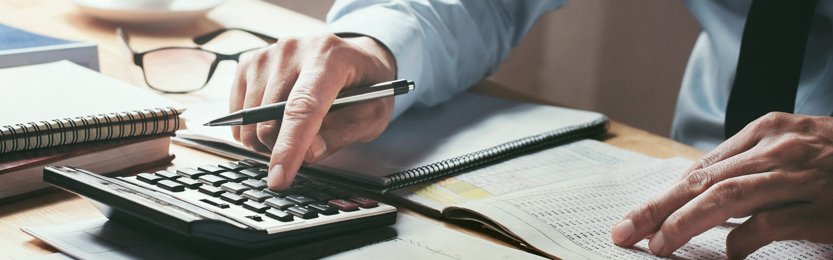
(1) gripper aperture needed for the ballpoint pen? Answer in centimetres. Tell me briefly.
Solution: About 1.1 cm, judging by the image.
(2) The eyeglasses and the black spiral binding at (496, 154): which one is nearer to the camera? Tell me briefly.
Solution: The black spiral binding is closer.
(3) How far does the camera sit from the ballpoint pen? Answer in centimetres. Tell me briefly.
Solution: 60.0 cm or so.
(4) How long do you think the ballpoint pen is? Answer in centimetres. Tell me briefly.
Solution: 13.6 cm or so.
